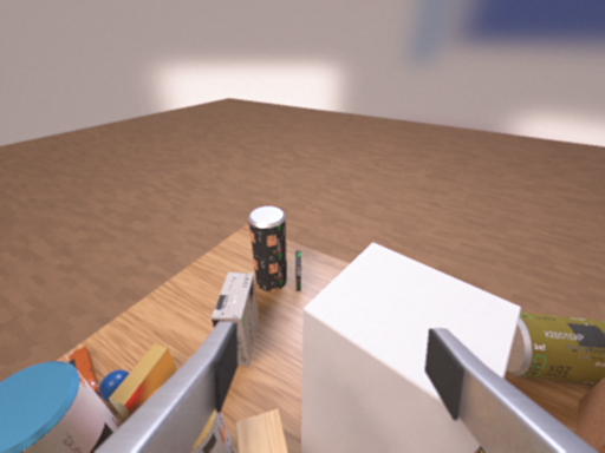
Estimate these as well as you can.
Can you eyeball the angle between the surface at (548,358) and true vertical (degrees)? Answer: 33
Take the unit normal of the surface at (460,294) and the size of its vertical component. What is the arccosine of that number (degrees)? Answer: 0
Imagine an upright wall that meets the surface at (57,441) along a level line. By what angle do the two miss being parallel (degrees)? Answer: 0
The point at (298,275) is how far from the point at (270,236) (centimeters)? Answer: 8.7
